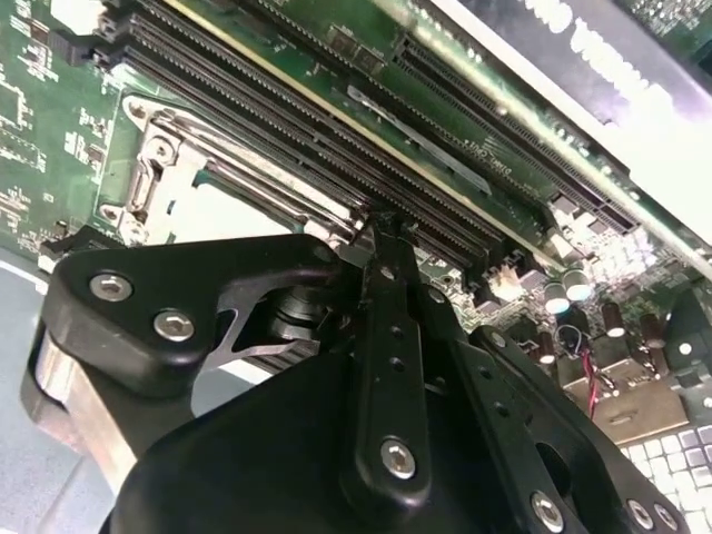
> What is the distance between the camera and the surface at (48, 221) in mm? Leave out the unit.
192
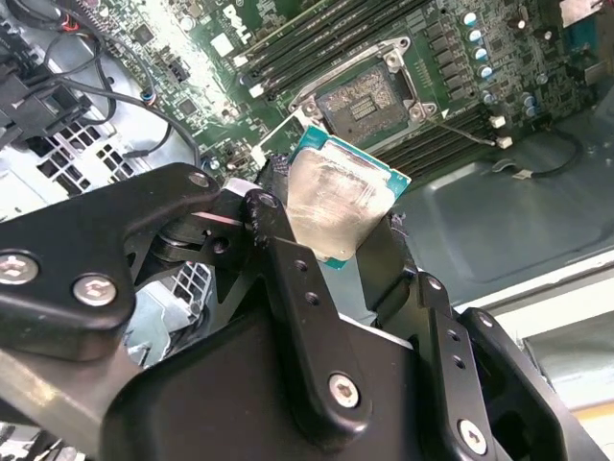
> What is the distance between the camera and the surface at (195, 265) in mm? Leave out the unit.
372
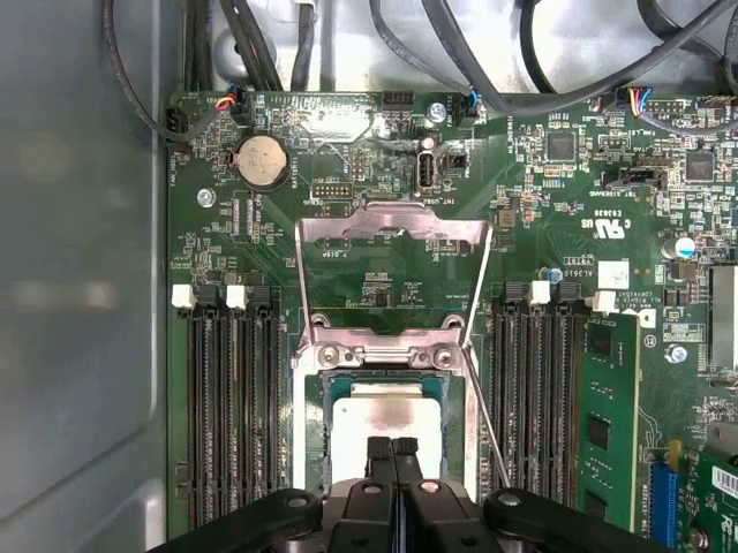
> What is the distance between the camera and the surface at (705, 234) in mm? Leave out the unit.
188
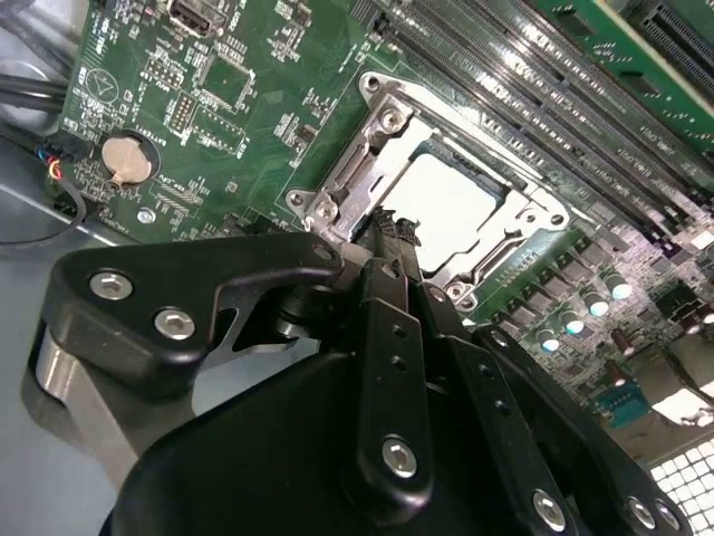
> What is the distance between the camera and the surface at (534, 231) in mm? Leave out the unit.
187
